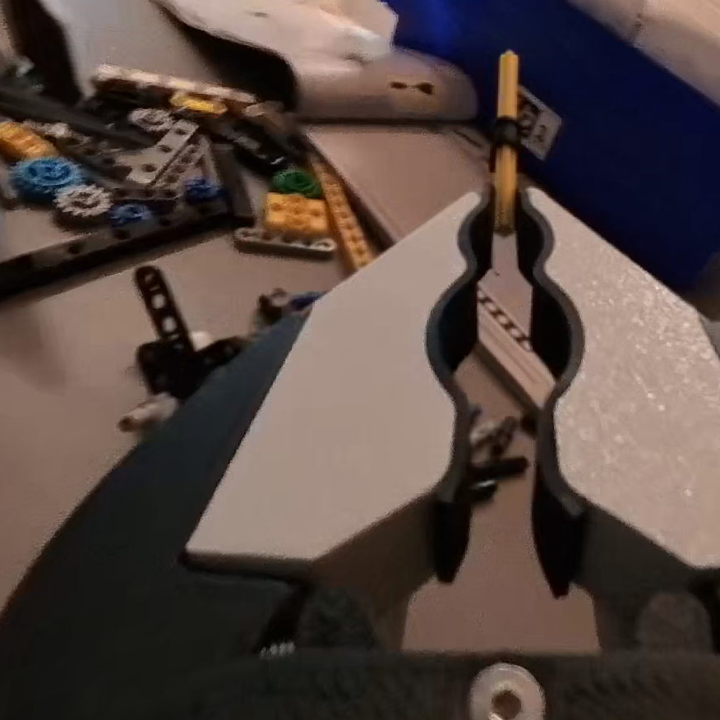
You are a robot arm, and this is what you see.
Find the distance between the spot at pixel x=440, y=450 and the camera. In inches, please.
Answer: About 3.0 in.
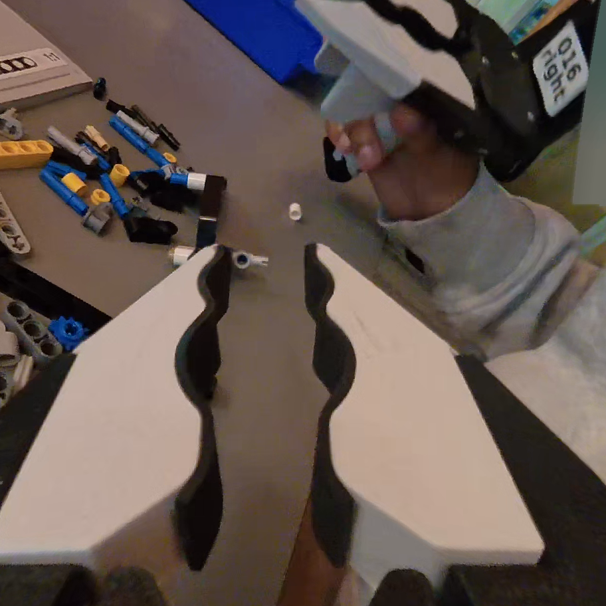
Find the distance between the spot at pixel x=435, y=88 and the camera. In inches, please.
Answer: About 9.7 in.
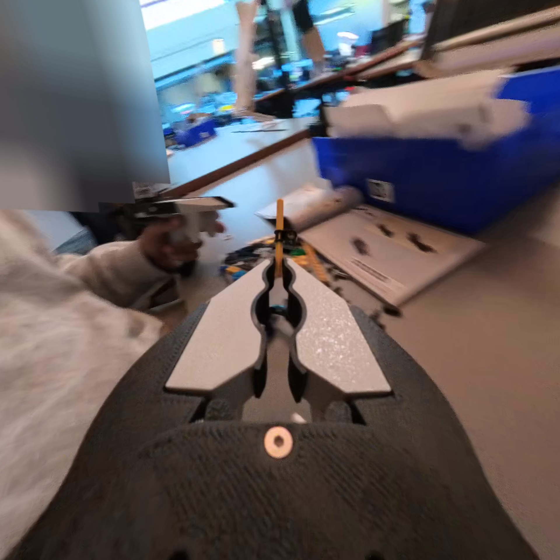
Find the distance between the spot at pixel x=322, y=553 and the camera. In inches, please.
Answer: About 1.5 in.
